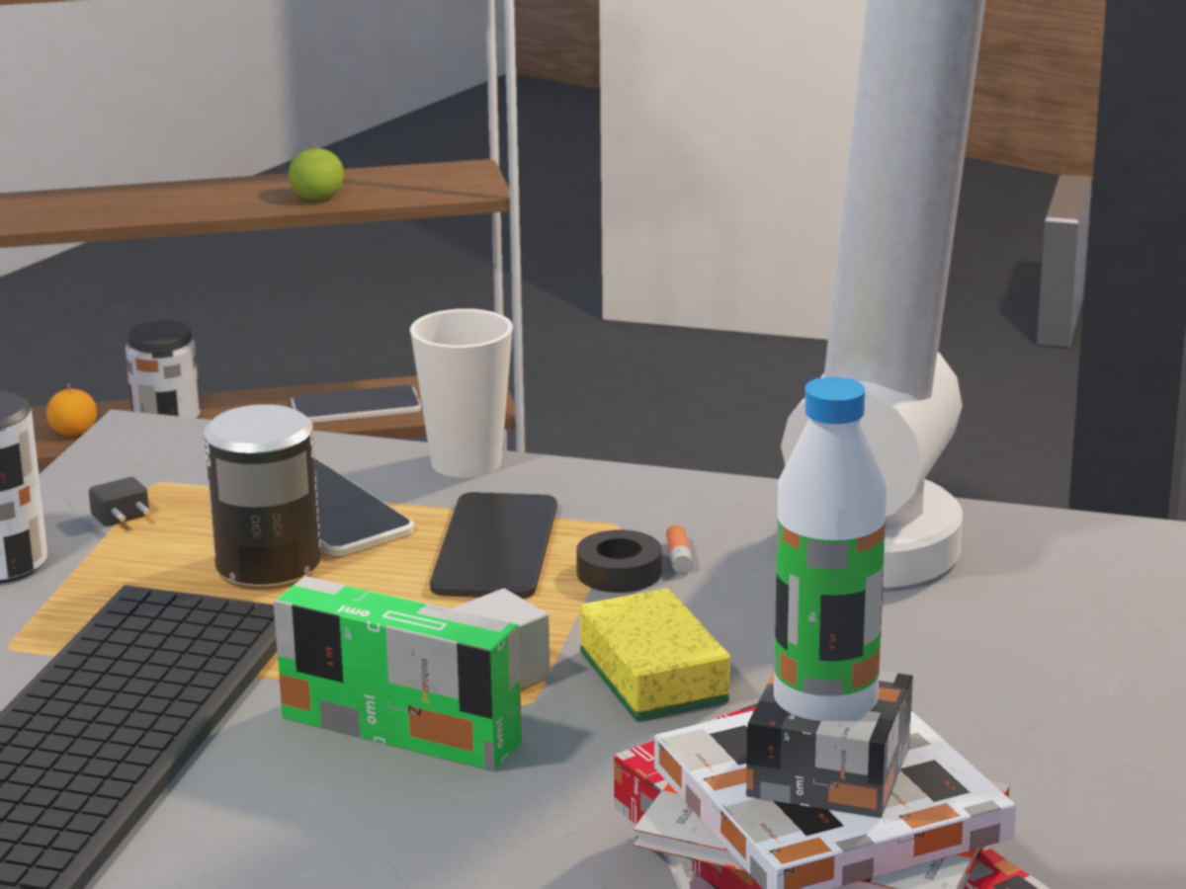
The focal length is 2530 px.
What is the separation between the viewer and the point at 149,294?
4.505m

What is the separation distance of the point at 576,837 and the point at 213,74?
12.091 ft

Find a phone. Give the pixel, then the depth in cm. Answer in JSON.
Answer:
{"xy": [494, 544], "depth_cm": 179.0}

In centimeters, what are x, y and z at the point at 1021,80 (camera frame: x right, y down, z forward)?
(85.3, -72.5, 503.5)

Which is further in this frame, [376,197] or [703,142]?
[703,142]

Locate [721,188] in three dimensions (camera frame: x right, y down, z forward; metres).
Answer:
(0.214, -0.427, 4.207)

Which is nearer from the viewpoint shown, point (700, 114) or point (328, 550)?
point (328, 550)

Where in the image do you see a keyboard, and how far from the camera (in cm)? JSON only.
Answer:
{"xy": [118, 725], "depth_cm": 155.4}

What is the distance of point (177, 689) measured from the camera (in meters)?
1.591

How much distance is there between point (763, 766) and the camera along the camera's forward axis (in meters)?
1.325

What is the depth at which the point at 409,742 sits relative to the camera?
155.1 cm

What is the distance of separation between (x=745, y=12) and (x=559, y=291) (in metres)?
0.671

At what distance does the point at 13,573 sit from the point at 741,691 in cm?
52.3

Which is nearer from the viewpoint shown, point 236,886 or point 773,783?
point 773,783

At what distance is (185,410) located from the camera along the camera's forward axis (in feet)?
10.518

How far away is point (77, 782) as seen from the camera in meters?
1.492

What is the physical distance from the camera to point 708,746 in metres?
1.384

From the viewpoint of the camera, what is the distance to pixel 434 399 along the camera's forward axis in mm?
1886

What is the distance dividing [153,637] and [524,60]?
419.9cm
